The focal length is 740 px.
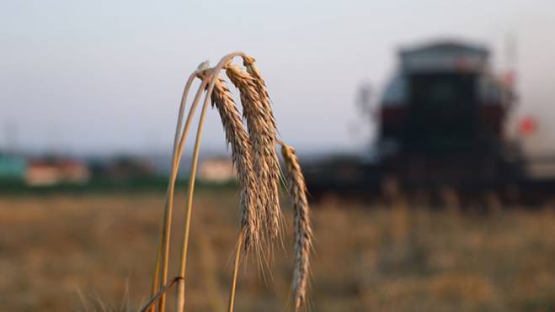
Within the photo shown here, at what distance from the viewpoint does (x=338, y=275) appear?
288 inches

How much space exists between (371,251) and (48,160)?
6529cm

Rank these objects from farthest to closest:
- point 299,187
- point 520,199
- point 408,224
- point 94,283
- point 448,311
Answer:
point 520,199, point 408,224, point 94,283, point 448,311, point 299,187

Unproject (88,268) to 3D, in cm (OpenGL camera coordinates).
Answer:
(-212, -126, -822)

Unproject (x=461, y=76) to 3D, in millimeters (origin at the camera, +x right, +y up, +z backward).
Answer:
(4178, 1812, -16686)

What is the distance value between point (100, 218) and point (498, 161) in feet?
26.8

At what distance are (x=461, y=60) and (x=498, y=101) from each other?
130 centimetres

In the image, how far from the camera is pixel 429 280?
6.64m

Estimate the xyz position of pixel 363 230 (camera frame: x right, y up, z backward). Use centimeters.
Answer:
(119, -104, -1020)

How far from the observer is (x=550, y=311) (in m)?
5.18

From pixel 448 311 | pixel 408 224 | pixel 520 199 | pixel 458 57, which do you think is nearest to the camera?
pixel 448 311

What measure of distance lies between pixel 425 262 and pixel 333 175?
7.41 meters

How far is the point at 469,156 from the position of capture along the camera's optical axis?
15.9 m

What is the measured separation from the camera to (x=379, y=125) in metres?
17.1

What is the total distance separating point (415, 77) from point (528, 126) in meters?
3.49

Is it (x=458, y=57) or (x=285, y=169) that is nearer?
(x=285, y=169)

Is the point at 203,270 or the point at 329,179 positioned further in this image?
the point at 329,179

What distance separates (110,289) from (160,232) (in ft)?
19.8

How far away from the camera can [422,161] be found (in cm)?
1585

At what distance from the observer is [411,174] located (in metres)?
15.5

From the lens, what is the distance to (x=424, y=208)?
12.6m

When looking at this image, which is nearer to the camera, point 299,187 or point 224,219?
point 299,187

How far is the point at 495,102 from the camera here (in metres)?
16.6
